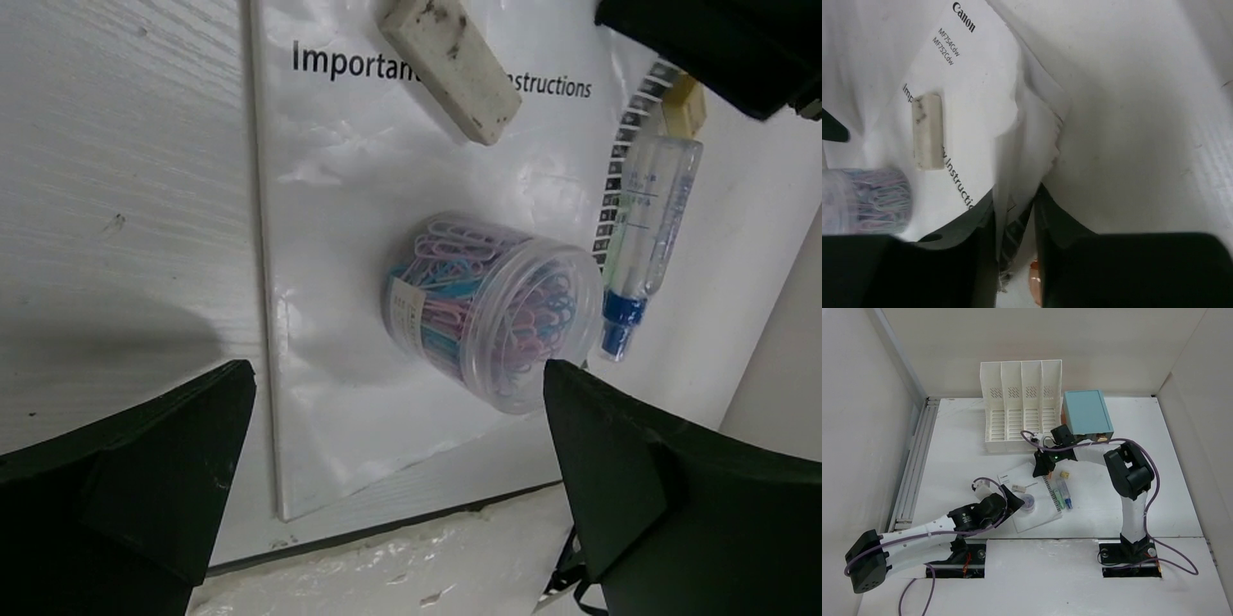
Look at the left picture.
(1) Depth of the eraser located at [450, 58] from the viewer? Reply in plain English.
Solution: 15.5 cm from the camera.
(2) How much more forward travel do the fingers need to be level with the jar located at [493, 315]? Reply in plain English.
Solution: About 1.5 cm along the axis.
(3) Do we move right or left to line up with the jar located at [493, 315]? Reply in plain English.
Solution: The jar located at [493, 315]? right.
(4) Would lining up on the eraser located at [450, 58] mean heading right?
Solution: Yep.
